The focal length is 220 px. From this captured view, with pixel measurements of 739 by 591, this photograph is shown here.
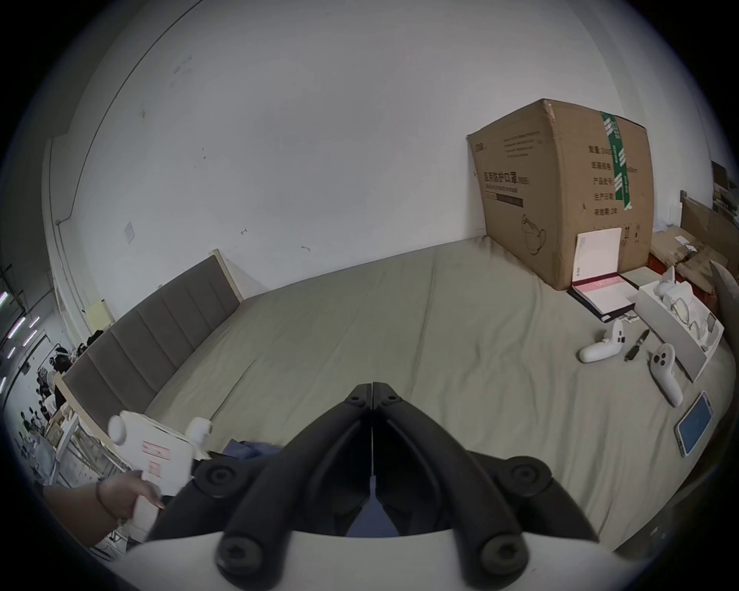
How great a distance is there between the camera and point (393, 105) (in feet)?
2.422

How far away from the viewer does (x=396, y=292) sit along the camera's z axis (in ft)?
2.364

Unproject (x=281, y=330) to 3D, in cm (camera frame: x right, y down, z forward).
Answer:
(-31.7, 12.4, 73.8)

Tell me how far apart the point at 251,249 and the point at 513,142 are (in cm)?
133.0

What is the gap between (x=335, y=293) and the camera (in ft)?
2.867

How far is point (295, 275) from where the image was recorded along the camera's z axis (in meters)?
1.198

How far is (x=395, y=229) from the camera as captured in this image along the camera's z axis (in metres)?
1.030

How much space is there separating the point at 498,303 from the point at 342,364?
41.9cm

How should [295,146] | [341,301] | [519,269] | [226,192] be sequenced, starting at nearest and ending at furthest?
[519,269], [341,301], [295,146], [226,192]

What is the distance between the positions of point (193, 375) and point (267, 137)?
3.755 ft

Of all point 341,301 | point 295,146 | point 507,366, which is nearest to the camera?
point 507,366

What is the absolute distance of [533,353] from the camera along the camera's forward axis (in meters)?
0.337

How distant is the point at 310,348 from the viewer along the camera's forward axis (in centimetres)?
58.4

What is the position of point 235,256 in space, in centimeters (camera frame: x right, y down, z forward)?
(-82.6, -24.5, 117.1)

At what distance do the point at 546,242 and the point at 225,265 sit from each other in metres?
1.594

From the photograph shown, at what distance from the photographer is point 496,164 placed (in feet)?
2.038

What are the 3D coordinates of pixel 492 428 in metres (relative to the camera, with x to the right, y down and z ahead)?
(0.185, 0.200, 0.255)

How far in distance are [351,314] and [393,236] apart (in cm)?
53.4

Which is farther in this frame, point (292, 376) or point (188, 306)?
point (188, 306)

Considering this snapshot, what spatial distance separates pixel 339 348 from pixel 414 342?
19.1 centimetres

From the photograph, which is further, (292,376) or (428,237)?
(428,237)

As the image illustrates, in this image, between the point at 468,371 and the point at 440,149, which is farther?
the point at 440,149

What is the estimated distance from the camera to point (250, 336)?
0.775m
